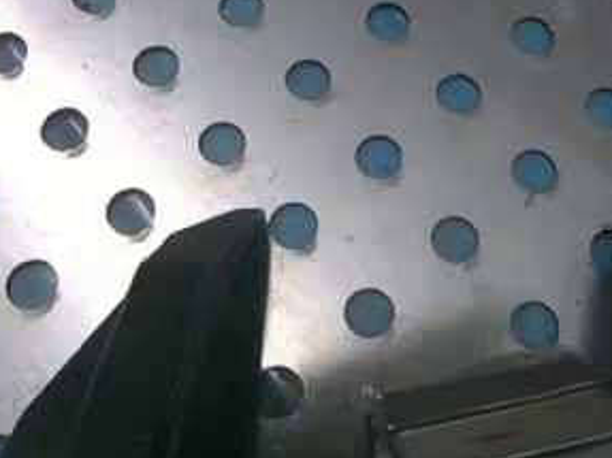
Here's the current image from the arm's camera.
Prompt: Estimate how far from the lens pixel 259,292 is. Round it.
Response: 10 centimetres

Prompt: How far apart are pixel 299,192 and pixel 327,126 in real space, point to point? Round it.
Response: 1 centimetre

Prompt: Taking depth into account, what's the distance between pixel 585,203 and pixel 278,231? Round it.
Response: 4 centimetres

Prompt: Using depth, how far is pixel 58,165 from pixel 259,292? Round it.
Response: 3 centimetres

Prompt: Depth estimate for pixel 327,126, please. Round it.
Response: 11 centimetres

